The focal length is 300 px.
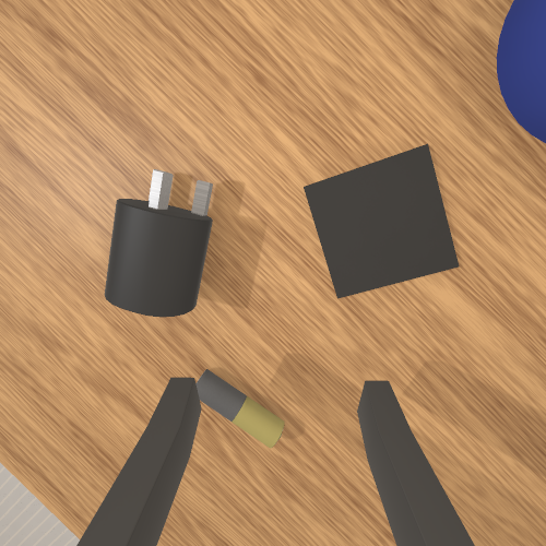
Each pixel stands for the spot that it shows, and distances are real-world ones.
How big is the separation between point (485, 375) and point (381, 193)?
0.099 meters

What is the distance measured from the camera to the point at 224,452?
17.7 centimetres

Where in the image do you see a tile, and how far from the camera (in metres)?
[382,223], 0.133 metres

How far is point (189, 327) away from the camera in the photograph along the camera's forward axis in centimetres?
16.4

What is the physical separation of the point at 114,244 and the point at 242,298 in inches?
2.52

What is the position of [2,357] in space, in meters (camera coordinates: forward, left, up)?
(0.192, 0.167, -0.052)

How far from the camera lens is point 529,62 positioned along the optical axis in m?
0.099

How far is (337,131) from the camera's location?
13.1cm

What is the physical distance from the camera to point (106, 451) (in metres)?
0.192

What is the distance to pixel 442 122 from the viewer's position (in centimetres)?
12.3

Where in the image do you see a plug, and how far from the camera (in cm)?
(158, 251), 12.1 cm

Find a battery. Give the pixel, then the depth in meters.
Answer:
(239,408), 0.154 meters

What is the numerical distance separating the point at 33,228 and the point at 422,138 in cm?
20.5

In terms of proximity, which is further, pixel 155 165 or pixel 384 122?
pixel 155 165

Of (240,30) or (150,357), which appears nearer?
(240,30)

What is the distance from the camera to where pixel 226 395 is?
0.155 metres

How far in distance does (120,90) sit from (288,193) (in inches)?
3.82

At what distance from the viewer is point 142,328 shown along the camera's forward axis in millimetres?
170

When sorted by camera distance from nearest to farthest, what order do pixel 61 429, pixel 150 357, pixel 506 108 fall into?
pixel 506 108 < pixel 150 357 < pixel 61 429

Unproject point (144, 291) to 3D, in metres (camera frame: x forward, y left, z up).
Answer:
(0.125, 0.053, -0.007)
